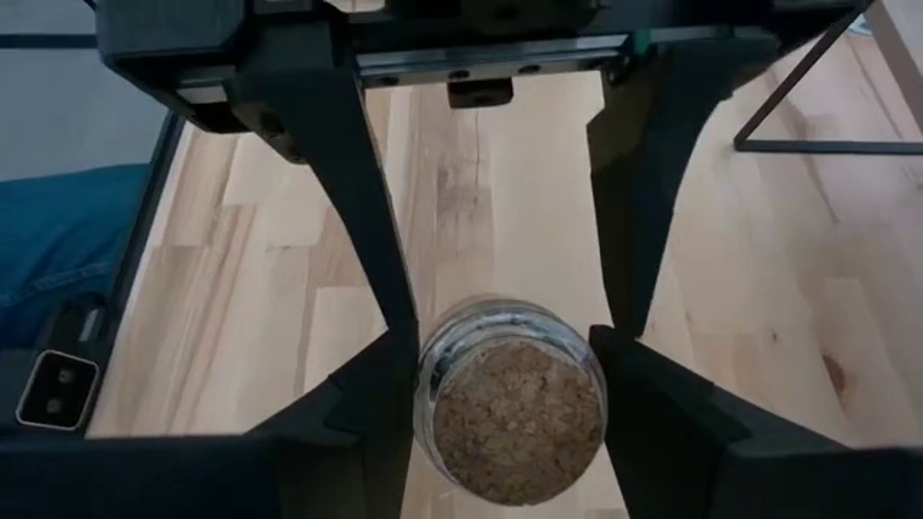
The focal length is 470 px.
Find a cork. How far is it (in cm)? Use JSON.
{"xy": [517, 417], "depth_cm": 8.3}
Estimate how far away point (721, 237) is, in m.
0.36
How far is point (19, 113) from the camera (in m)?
1.46
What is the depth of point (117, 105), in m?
1.46
